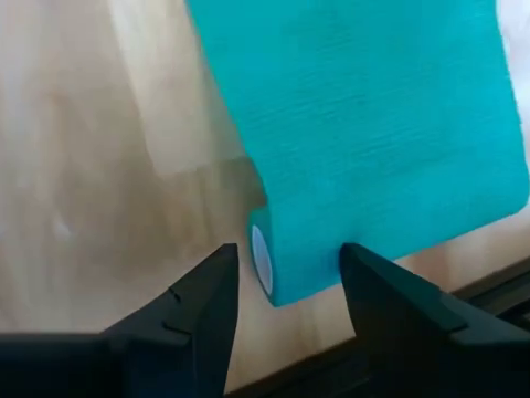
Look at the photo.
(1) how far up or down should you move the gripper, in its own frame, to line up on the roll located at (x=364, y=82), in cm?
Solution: 5.0 up
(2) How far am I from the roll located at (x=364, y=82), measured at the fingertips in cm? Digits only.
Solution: 5.7
